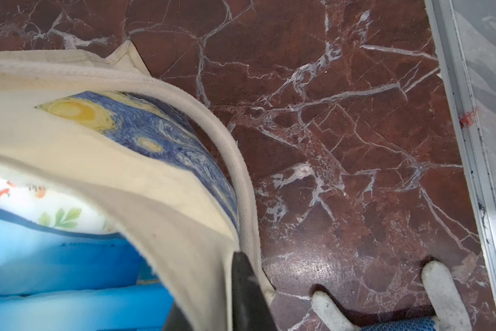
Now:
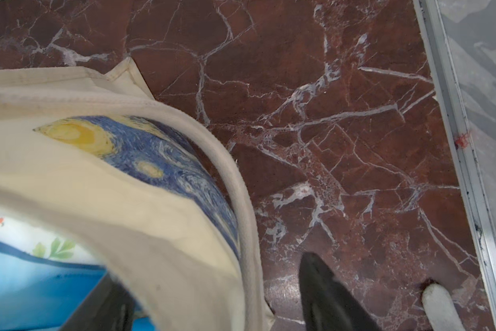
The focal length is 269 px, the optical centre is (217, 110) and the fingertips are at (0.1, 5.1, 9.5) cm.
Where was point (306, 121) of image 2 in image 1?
[306, 101]
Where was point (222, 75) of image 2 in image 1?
[221, 56]
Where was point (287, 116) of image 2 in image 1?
[287, 97]
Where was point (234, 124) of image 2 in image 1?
[234, 106]
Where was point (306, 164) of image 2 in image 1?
[306, 145]
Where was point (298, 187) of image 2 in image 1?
[298, 167]
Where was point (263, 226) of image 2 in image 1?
[263, 205]
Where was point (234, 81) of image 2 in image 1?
[233, 63]
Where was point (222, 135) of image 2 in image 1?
[222, 117]
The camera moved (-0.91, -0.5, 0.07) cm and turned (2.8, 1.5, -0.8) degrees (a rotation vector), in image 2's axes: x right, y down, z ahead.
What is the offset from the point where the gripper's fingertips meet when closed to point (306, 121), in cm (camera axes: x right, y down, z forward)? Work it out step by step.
Match in image 1: (306, 101)
Lens distortion: small
With the camera's turn undone = (306, 101) rotated by (-2.8, -1.5, 0.8) degrees = (298, 115)
Shift in x = 298 - 306 = -8 px, too small to triangulate
Depth ≈ 33.3 cm
Right of the camera ≈ 11.1 cm
Down from the camera ≈ 1.2 cm
Offset = (right, down, depth) - fingertips = (11.1, 1.2, 33.3) - (0.1, 5.1, 9.5) = (11.0, -3.9, 23.8) cm
Is that point where the fingertips would close? no
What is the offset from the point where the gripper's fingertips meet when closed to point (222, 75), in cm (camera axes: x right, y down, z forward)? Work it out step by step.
Match in image 1: (221, 56)
Lens distortion: small
With the camera's turn undone = (221, 56) rotated by (-2.8, -1.5, 0.8) degrees = (215, 70)
Shift in x = 215 - 222 = -7 px, too small to triangulate
Depth ≈ 34.5 cm
Right of the camera ≈ 0.6 cm
Down from the camera ≈ -4.2 cm
Offset = (right, down, depth) - fingertips = (0.6, -4.2, 34.5) - (0.1, 5.1, 9.5) = (0.5, -9.3, 25.0) cm
Is that point where the fingertips would close? no
